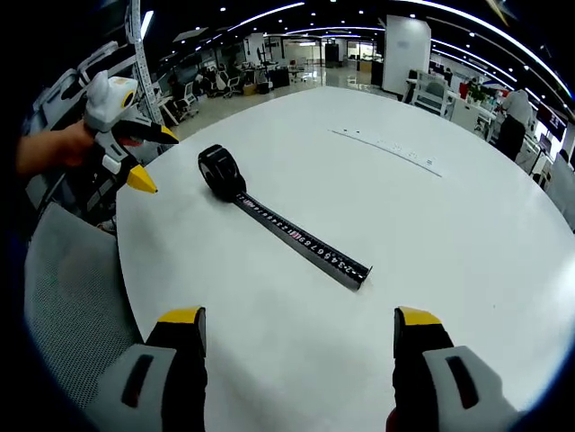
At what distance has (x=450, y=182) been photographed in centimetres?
30.5

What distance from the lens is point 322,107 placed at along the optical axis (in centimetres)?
60.2

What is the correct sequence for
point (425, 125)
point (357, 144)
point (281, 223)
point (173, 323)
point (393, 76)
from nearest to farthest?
point (173, 323)
point (281, 223)
point (357, 144)
point (425, 125)
point (393, 76)

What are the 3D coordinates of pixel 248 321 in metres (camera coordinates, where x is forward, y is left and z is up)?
(0.184, 0.051, -0.110)

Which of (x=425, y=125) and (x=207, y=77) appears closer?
(x=425, y=125)

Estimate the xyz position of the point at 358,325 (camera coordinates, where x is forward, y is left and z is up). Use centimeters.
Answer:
(17.3, -6.7, -11.0)

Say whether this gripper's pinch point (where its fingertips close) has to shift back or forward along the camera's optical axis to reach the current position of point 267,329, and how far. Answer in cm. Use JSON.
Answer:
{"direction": "forward", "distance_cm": 5.2}

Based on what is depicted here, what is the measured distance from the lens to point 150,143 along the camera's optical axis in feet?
2.593

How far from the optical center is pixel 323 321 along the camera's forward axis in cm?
18.0

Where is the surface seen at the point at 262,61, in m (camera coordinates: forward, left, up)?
(4.168, 0.969, 4.756)

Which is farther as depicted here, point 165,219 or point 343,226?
point 165,219

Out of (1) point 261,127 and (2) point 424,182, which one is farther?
(1) point 261,127

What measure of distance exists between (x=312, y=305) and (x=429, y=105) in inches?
110.89

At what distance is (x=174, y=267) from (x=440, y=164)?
0.576 meters

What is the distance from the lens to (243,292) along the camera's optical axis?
20.8 cm

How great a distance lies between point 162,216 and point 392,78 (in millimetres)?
5690

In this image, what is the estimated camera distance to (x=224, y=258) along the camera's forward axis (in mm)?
239

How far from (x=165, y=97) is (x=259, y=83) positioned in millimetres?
2551

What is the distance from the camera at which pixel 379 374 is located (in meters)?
0.133

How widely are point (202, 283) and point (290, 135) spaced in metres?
0.398

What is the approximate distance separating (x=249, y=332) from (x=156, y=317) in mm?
138

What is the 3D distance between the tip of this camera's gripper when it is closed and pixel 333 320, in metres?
0.078

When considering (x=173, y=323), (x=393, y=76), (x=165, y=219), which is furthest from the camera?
(x=393, y=76)

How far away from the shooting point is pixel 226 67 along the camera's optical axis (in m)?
4.111

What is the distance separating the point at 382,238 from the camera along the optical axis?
239 mm

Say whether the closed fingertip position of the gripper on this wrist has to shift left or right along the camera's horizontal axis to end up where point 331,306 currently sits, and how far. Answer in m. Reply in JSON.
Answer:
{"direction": "right", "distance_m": 0.036}

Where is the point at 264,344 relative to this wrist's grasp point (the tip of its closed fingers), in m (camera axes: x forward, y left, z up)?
(0.042, 0.036, -0.066)
